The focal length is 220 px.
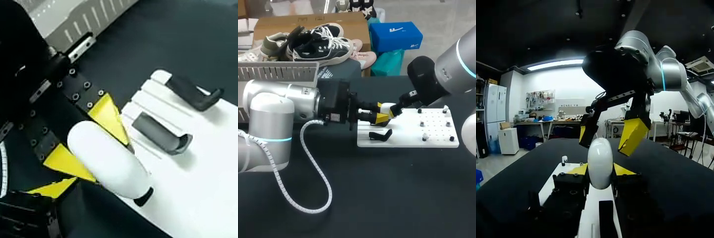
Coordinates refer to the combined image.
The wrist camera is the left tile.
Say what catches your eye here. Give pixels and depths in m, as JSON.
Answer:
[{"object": "case", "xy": [106, 156], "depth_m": 0.111}]

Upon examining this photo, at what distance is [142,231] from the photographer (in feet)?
0.696

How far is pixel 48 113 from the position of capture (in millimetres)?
166

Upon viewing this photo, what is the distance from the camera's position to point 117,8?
1.235ft

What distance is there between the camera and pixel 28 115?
0.170m

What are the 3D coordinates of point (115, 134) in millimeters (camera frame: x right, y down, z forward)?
(-2, 9, 138)

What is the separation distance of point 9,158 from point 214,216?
297mm

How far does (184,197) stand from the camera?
20.7 cm

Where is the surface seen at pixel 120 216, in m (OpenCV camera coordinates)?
(-0.002, 0.106, 0.227)

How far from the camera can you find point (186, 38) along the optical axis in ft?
1.023

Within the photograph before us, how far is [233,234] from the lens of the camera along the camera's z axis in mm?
172

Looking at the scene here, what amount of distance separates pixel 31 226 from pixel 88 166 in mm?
54

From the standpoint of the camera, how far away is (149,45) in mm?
329

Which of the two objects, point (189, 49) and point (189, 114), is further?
point (189, 49)

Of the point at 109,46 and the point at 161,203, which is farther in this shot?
the point at 109,46

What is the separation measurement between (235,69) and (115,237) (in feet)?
0.836

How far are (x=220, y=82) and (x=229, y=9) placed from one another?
16.4cm

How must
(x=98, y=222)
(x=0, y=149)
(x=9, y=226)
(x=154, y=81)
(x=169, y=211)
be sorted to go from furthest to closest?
(x=0, y=149) > (x=154, y=81) > (x=98, y=222) > (x=169, y=211) > (x=9, y=226)
